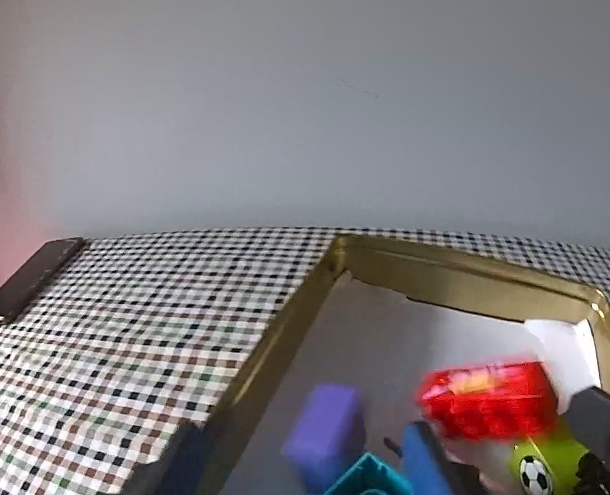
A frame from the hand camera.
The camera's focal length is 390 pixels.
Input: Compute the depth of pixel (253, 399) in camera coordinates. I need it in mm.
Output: It's about 176 mm away.
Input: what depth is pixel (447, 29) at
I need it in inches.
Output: Looks like 12.3 in.
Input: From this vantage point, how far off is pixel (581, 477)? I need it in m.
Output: The camera is 0.107 m from pixel (581, 477).
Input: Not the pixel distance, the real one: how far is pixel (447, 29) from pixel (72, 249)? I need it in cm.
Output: Looks like 47.6 cm.
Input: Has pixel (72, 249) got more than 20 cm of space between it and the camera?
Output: Yep
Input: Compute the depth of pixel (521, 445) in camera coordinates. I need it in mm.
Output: That's 141 mm.
